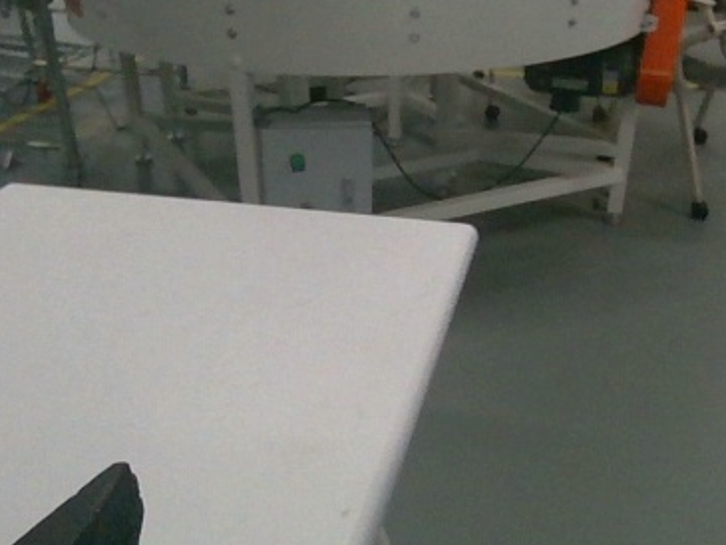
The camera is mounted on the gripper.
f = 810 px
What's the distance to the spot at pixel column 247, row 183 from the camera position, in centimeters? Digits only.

185.2

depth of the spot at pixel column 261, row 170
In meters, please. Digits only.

1.842

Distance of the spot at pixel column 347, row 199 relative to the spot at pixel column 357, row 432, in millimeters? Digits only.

1436

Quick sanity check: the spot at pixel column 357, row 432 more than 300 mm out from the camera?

yes

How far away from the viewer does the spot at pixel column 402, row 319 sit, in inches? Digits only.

23.7

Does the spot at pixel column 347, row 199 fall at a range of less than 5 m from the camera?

yes

